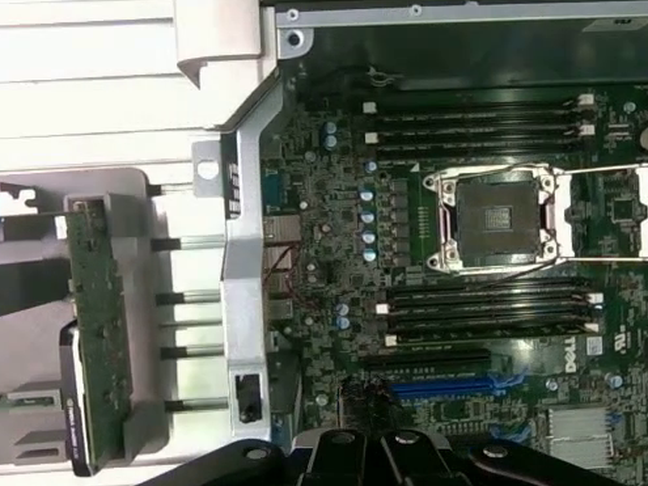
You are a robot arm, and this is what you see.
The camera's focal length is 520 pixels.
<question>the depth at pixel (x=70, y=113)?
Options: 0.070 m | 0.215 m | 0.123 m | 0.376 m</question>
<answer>0.376 m</answer>
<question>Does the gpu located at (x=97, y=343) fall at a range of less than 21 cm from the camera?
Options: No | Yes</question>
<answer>No</answer>
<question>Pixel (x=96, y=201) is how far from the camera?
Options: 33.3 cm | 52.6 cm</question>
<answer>33.3 cm</answer>
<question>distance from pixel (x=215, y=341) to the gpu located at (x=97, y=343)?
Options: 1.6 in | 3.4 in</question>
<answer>3.4 in</answer>
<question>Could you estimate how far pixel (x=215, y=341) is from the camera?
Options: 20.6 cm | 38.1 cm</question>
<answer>38.1 cm</answer>
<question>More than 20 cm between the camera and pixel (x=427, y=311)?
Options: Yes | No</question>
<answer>Yes</answer>
